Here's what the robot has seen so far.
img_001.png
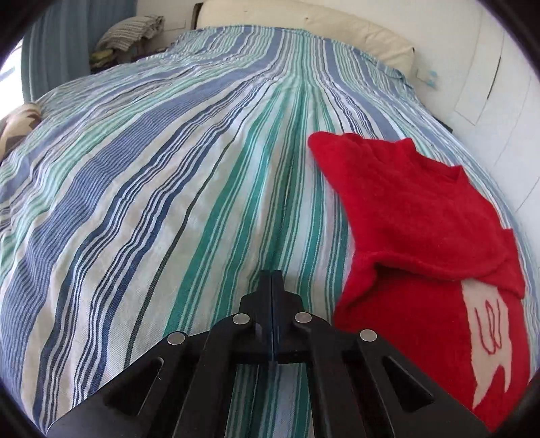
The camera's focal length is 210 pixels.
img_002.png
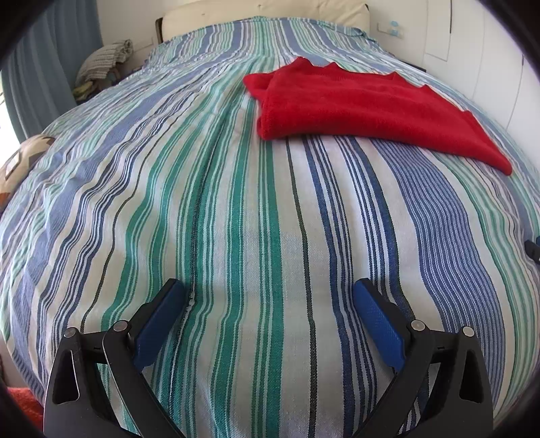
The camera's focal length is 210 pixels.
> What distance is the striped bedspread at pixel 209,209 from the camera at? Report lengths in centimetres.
11.6 cm
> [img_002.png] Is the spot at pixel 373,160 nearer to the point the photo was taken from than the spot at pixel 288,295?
no
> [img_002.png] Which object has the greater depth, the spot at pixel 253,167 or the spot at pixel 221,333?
the spot at pixel 253,167
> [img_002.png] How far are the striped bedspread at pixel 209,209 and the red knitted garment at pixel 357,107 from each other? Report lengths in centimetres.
15.4 cm
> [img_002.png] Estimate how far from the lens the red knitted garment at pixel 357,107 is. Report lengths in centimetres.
15.4 cm
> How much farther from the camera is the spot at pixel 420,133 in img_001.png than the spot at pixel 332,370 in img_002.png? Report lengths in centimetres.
31.3 cm
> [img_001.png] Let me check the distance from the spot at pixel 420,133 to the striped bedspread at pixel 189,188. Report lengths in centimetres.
53.6 cm
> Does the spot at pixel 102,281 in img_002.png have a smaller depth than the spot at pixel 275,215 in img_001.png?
yes
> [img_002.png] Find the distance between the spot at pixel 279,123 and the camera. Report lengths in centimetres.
15.2 cm
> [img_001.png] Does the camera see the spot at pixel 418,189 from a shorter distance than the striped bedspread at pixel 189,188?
no
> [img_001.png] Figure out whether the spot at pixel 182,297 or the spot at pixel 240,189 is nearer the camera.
the spot at pixel 182,297
